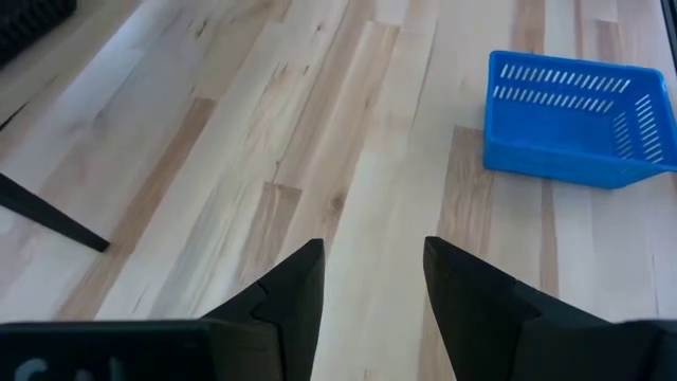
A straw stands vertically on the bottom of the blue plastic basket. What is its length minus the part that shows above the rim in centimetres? 5.5
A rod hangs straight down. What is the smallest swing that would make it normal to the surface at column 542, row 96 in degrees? 83
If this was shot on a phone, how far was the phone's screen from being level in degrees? 28
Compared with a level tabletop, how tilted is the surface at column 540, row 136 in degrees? 1
